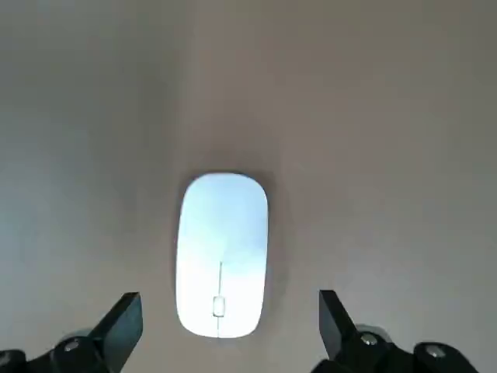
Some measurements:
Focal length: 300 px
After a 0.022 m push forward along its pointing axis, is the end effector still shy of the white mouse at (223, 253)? Yes
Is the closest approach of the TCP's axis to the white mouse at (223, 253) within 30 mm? Yes
